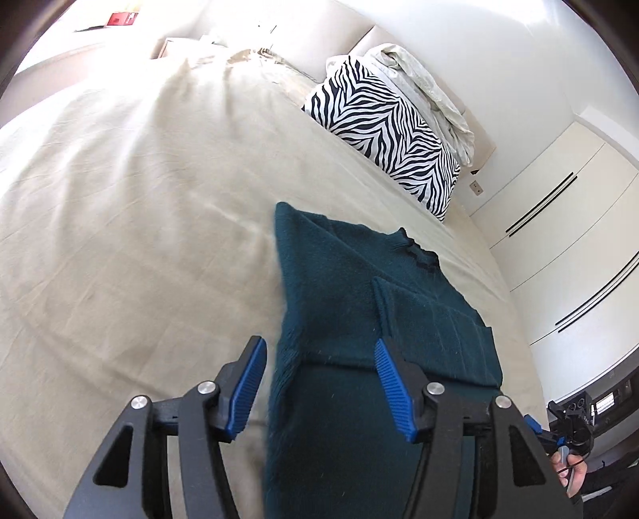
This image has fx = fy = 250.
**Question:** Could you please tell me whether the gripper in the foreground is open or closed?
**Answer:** The gripper is open, with a gap between its blue-padded jaws.

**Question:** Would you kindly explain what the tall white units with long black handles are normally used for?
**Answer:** They look like wardrobes, which are normally used for storing clothes and other belongings.

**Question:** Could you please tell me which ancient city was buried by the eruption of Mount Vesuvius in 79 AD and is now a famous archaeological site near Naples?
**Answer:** The city was Pompeii.

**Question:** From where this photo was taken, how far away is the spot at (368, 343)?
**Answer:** 211 mm

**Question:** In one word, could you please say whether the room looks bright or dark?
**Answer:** Bright

